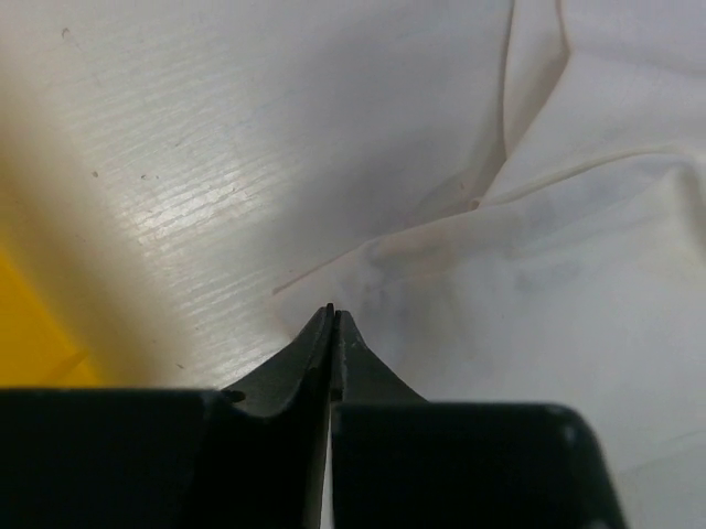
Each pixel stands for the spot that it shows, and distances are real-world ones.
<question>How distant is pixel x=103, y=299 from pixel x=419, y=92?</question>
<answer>0.13 m</answer>
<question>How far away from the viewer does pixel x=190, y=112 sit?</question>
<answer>0.14 m</answer>
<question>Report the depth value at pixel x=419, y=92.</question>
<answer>0.15 m</answer>
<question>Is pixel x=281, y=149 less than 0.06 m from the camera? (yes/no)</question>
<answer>no</answer>
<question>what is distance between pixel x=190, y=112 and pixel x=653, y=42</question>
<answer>0.16 m</answer>
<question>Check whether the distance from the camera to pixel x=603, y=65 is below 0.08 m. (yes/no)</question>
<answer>no</answer>
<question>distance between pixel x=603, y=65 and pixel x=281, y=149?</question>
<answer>0.11 m</answer>
